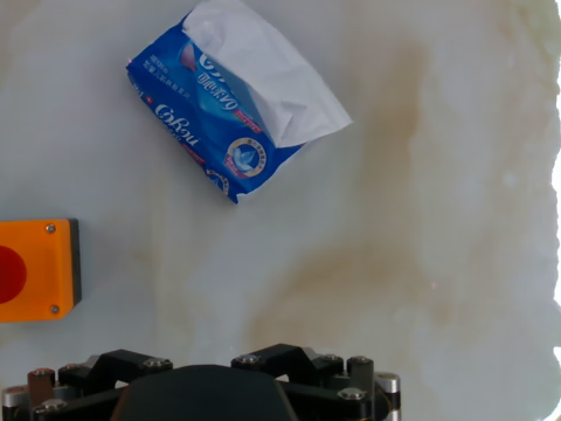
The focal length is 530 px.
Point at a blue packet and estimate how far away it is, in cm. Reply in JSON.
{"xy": [184, 85], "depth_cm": 38.4}
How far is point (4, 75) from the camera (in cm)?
43.2
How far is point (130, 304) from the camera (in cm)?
43.6
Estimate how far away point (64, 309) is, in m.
0.378
